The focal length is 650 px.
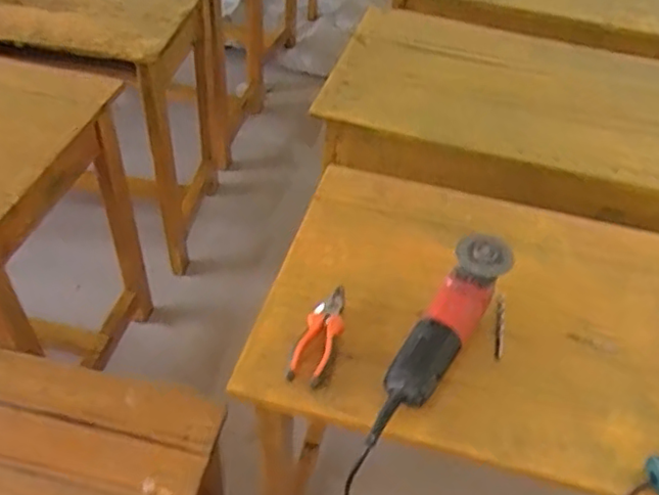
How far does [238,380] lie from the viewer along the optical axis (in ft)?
2.67

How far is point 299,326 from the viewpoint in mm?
864

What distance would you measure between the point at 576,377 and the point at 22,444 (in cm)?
83.7

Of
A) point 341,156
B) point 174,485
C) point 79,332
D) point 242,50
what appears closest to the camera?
point 174,485

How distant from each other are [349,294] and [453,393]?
202mm

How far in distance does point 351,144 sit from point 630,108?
1.882 feet

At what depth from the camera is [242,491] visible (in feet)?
4.45

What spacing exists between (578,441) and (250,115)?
6.667 ft

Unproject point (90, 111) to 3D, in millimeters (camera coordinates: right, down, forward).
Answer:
(-449, -254, 1215)

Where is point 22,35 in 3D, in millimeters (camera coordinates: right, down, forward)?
(-682, -471, 1438)

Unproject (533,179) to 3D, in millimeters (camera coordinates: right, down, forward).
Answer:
(377, -125, 1193)

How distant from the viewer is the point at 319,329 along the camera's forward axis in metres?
0.86

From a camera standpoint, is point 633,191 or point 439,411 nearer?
point 439,411

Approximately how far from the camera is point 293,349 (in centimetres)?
83.2

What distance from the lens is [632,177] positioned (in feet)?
3.80

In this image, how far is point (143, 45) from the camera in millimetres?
1414

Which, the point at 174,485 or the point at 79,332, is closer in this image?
the point at 174,485

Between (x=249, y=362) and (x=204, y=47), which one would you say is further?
(x=204, y=47)

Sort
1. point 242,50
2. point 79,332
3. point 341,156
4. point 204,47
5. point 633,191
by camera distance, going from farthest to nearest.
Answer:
point 242,50 > point 204,47 > point 79,332 > point 341,156 > point 633,191

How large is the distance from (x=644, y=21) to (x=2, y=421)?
5.306 ft

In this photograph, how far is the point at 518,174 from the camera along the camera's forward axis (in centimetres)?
120.2

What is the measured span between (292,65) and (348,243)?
1.87 m

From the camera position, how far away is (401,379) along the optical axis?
775mm
